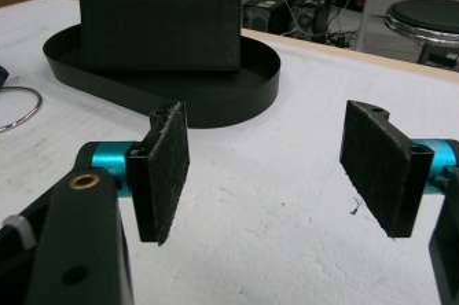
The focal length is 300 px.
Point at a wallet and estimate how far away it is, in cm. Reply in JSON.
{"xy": [155, 28], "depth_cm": 33.8}
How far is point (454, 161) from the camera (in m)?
0.081
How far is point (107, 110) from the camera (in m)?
0.296
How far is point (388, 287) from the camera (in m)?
0.163
